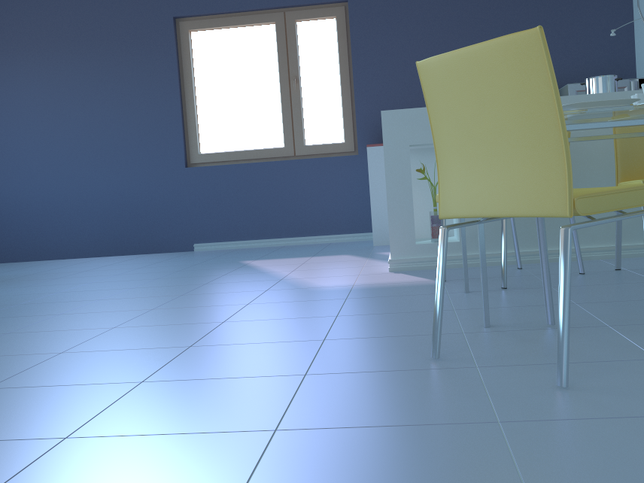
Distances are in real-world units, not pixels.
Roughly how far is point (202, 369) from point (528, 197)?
885mm

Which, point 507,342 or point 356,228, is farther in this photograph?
point 356,228

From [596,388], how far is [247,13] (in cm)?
497

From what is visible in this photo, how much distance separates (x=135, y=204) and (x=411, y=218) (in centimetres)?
320

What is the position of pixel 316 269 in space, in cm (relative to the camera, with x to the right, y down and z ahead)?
(-3, 15, 366)

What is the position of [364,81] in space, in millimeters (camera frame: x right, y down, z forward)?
(349, -1312, 5438)

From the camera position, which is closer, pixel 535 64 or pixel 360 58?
pixel 535 64

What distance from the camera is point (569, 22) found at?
520cm

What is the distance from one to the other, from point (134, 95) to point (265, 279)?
3006mm

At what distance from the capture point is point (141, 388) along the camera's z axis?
153 centimetres

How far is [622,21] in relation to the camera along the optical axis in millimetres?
5149

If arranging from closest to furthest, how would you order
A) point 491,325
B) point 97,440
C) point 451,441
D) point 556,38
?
point 451,441 < point 97,440 < point 491,325 < point 556,38

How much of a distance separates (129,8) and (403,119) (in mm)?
3400

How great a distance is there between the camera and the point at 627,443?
101cm

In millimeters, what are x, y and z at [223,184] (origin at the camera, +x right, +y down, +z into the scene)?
(-827, -480, 5654)

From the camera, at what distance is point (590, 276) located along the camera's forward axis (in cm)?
268

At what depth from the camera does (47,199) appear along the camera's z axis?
5.86 metres

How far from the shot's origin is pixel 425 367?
1.52 m

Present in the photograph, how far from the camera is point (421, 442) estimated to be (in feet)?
3.53

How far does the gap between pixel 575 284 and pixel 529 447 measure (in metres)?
1.62

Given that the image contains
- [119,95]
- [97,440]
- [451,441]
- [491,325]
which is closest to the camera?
[451,441]

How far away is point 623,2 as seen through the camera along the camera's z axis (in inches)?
202

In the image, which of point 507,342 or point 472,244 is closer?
point 507,342
